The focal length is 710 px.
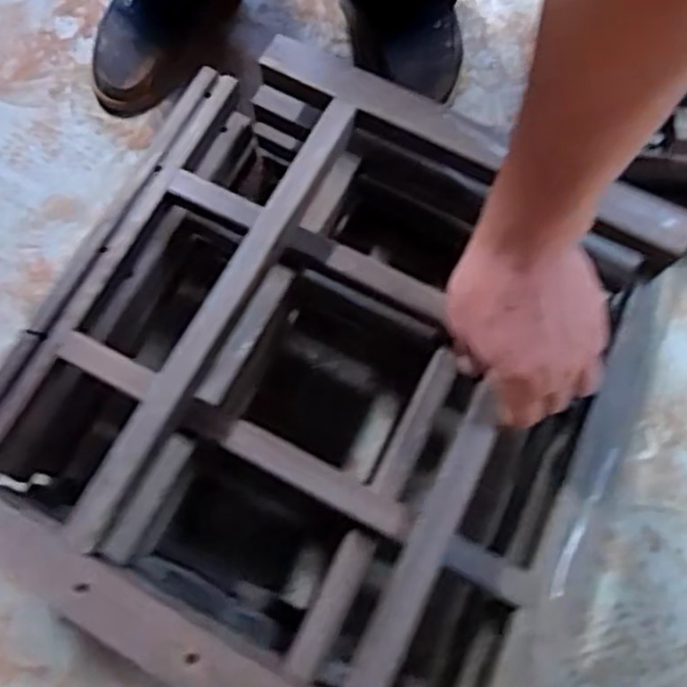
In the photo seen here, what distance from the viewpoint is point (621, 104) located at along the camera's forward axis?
0.892 feet

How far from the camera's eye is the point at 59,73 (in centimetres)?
71.5

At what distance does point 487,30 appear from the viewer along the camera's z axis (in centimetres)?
75.4

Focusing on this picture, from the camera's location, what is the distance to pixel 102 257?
0.505 m

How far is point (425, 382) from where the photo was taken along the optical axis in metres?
0.523

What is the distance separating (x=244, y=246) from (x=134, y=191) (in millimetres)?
106

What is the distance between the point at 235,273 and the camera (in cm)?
47.3

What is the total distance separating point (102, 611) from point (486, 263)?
0.285 metres

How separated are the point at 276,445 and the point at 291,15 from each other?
505mm

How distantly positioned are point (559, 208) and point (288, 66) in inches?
10.48

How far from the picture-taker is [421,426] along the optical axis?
511 mm

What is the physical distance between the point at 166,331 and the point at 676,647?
19.71 inches

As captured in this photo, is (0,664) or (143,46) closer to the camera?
(0,664)

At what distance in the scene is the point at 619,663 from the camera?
25.30 inches

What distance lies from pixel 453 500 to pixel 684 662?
0.335 metres

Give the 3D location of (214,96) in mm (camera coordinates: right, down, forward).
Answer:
(-101, -194, 530)

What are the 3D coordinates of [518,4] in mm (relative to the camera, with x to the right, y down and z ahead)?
(200, -390, 756)

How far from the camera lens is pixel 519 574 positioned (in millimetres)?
467

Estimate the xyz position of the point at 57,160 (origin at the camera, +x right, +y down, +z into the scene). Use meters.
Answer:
(-0.288, -0.187, 0.695)
